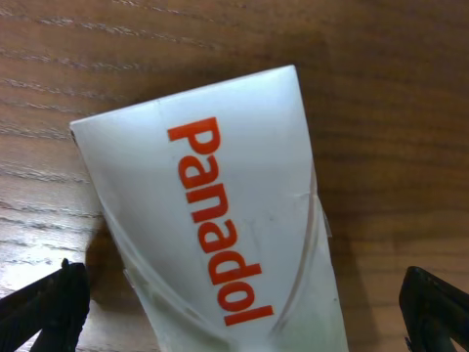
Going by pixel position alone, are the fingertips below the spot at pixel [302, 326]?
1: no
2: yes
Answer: 1
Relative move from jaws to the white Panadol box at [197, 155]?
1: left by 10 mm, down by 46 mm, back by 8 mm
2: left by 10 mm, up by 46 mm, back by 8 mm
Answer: 2
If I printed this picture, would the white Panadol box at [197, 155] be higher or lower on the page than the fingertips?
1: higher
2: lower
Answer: 1
